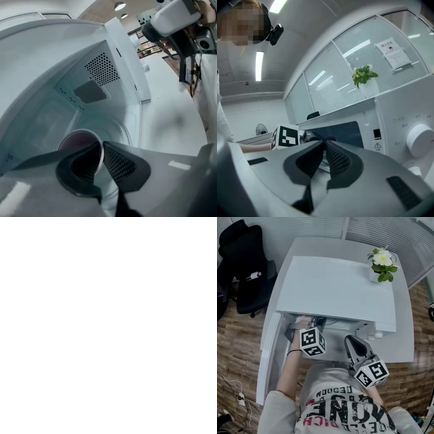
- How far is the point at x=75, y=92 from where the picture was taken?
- 0.239 m
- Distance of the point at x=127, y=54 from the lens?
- 0.147 m
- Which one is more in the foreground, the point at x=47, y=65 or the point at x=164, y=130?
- the point at x=47, y=65
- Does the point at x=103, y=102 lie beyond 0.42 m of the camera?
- nope
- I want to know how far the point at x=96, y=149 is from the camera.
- 0.098 m
